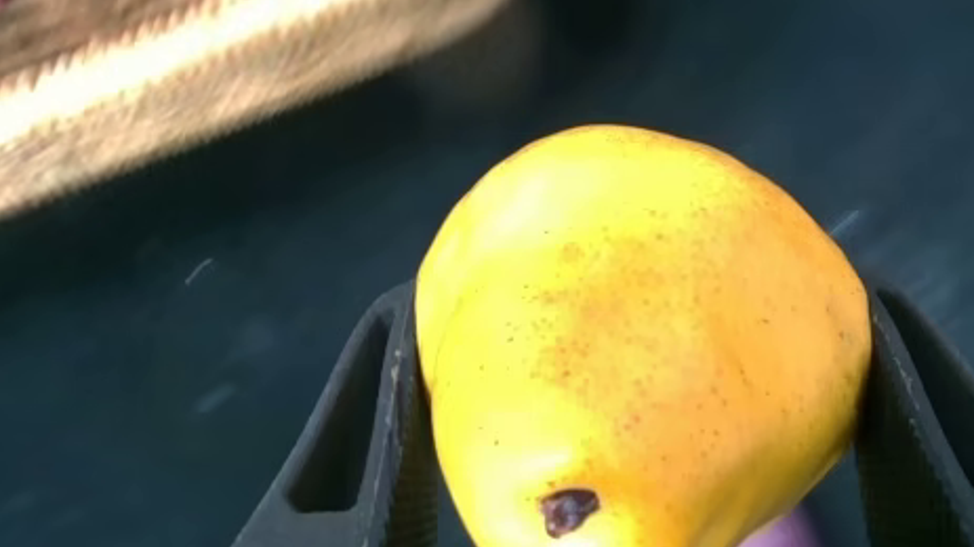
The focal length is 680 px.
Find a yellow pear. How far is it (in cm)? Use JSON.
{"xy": [642, 306], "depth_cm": 8.6}
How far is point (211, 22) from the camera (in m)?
0.11
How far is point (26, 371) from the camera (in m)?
0.18
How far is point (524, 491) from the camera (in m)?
0.08
